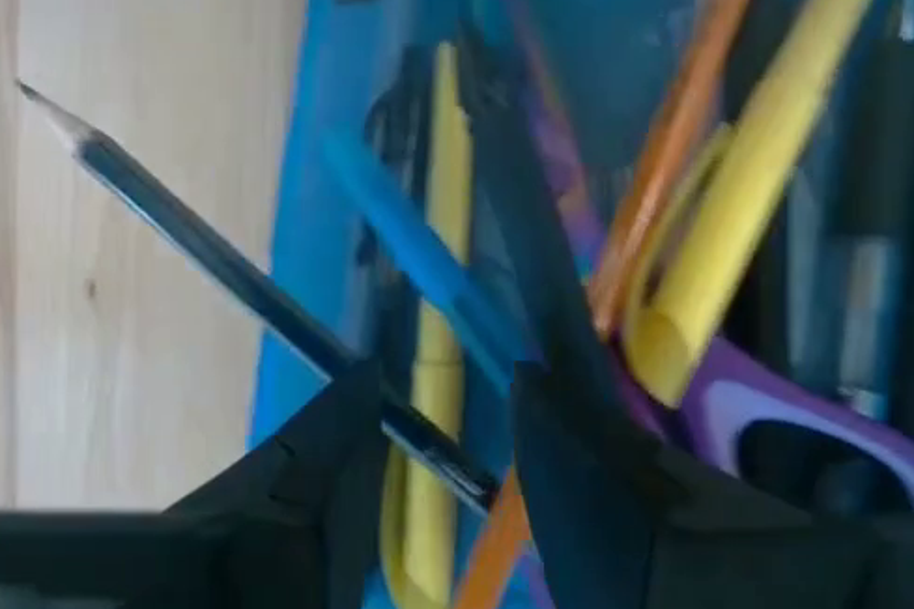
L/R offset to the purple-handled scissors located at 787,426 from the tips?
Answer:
The side offset from the fingertips to the purple-handled scissors located at 787,426 works out to 0.062 meters to the right.
